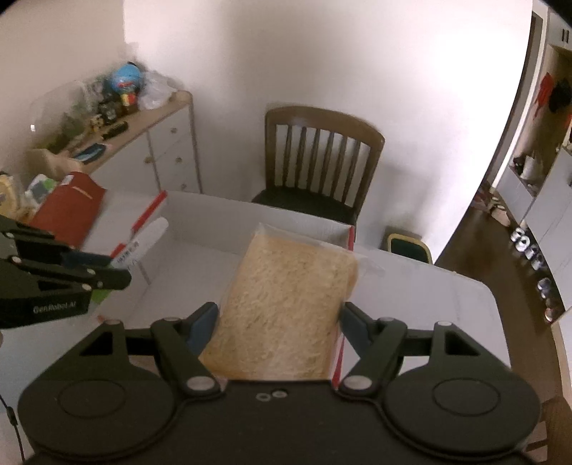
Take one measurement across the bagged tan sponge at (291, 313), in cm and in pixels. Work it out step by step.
Real span ≈ 6.2 cm
Edge pixels: (227, 296), (338, 327)
Span in pixels = √((338 − 227)² + (327 − 296)²) = 115 px
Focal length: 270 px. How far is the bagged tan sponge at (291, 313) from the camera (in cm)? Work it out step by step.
Distance from the camera = focal length × real span / span in pixels = 270 × 6.2 / 115 = 14.6 cm
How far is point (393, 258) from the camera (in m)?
0.445
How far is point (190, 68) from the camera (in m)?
0.874
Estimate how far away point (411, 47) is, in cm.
64.0
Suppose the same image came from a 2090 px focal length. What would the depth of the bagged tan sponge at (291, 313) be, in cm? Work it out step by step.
Distance from the camera = focal length × real span / span in pixels = 2090 × 6.2 / 115 = 112.7 cm
